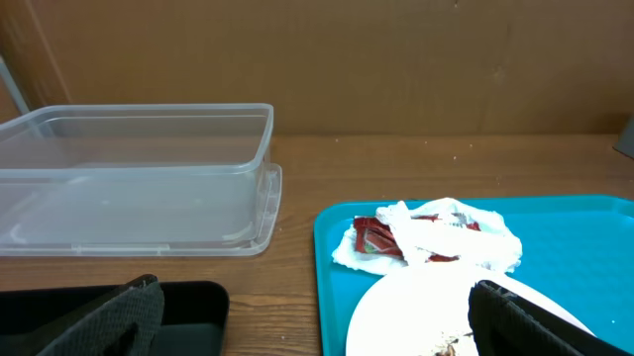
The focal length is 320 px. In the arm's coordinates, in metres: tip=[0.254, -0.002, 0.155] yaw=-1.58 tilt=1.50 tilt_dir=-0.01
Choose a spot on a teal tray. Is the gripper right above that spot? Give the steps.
Teal tray: pixel (573, 228)
Spot straight below the gripper: below the picture
Gap right in the picture ≈ 0.303 m
Gap up in the picture ≈ 0.229 m
Picture right, in the arm's axes = (cos(yaw), sin(yaw)) = (cos(-1.58), sin(-1.58)) = (-0.009, -1.000)
Picture up, in the arm's axes = (-sin(yaw), cos(yaw)) = (1.000, -0.009)
Move = gap right * picture right + gap up * picture up = 0.303 * (-0.009, -1.000) + 0.229 * (1.000, -0.009) = (0.226, -0.305) m
Target = tip + move = (0.254, -0.002) + (0.226, -0.305) = (0.480, -0.307) m
Distance to move = sqrt(0.226^2 + (-0.305)^2) = 0.380 m
Lined up (within 0.02 m)? 0.380 >= 0.02, so no
